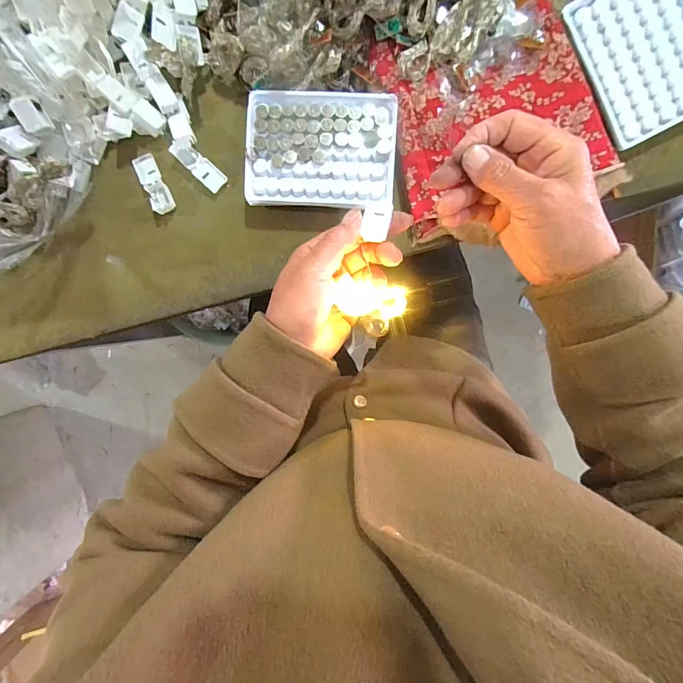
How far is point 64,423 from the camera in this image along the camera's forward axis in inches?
41.92

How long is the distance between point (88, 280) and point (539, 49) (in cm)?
45.4

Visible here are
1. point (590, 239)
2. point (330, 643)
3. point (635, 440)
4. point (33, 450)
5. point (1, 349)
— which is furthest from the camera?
point (33, 450)

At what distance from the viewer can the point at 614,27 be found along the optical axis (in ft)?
0.98

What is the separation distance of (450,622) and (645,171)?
38.7cm

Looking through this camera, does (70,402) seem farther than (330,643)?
Yes

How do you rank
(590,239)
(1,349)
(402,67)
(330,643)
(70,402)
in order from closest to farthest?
(330,643)
(590,239)
(402,67)
(1,349)
(70,402)

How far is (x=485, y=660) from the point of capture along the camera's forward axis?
12.9 cm

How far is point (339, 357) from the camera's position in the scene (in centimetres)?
57.5

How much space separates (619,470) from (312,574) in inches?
9.16

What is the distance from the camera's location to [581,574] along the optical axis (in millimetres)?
171

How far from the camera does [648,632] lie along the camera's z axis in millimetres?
150

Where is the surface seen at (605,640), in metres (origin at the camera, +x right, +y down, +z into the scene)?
(0.114, 0.129, 0.153)

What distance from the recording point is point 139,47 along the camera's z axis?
0.30 meters

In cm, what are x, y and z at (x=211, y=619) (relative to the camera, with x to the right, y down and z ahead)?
(-6.7, 14.2, 18.3)

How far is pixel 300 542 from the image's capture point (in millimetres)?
214

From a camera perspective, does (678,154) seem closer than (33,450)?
Yes

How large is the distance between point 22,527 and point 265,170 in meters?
1.07

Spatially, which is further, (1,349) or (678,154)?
(1,349)

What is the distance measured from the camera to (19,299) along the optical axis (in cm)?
34.7

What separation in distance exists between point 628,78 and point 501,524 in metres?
0.38

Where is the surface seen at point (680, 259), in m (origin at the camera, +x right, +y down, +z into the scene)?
(0.653, -0.157, 0.684)

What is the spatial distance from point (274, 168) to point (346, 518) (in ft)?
0.93
